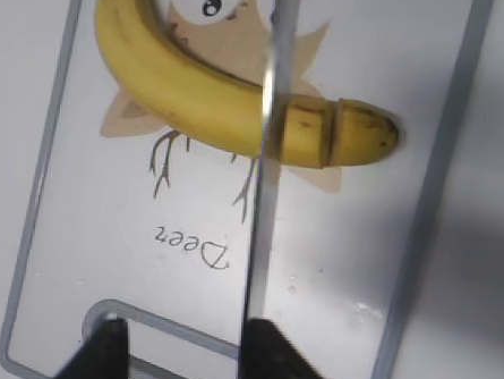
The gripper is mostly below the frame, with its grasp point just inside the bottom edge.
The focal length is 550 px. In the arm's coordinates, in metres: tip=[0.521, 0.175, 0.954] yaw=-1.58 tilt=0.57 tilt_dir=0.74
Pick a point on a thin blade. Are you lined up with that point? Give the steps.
Thin blade: at (278, 77)
Going straight down, the gripper lands at: (318, 293)
Error right in the image ≈ -0.019 m
Error up in the image ≈ 0.111 m
Image right, in the arm's axes = (cos(yaw), sin(yaw)) = (cos(-1.58), sin(-1.58)) = (-0.009, -1.000)
Image up, in the arm's axes = (-sin(yaw), cos(yaw)) = (1.000, -0.009)
Move = error right × image right + error up × image up = -0.019 × (-0.009, -1.000) + 0.111 × (1.000, -0.009) = (0.111, 0.018) m
New position = tip + move = (0.521, 0.175) + (0.111, 0.018) = (0.632, 0.193) m
Distance to move = √(0.111² + 0.018²) = 0.112 m
Lined up (within 0.02 m)? 0.112 ≥ 0.02, so no
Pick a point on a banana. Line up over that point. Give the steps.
Banana: at (214, 107)
Going straight down, the gripper lands at: (318, 293)
Error right in the image ≈ -0.042 m
Error up in the image ≈ 0.090 m
Image right, in the arm's axes = (cos(yaw), sin(yaw)) = (cos(-1.58), sin(-1.58)) = (-0.009, -1.000)
Image up, in the arm's axes = (-sin(yaw), cos(yaw)) = (1.000, -0.009)
Move = error right × image right + error up × image up = -0.042 × (-0.009, -1.000) + 0.090 × (1.000, -0.009) = (0.090, 0.041) m
New position = tip + move = (0.521, 0.175) + (0.090, 0.041) = (0.611, 0.216) m
Distance to move = √(0.090² + 0.041²) = 0.099 m
Lined up already (within 0.02 m)? 0.099 ≥ 0.02, so no
